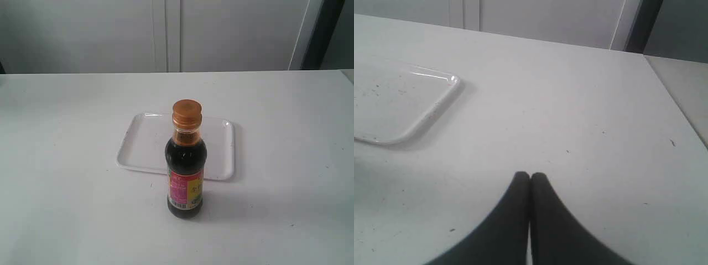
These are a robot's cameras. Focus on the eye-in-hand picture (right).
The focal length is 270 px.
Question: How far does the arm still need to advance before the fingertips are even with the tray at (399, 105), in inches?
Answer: 11.4

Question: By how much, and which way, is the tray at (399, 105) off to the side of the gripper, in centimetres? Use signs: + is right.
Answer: -19.0

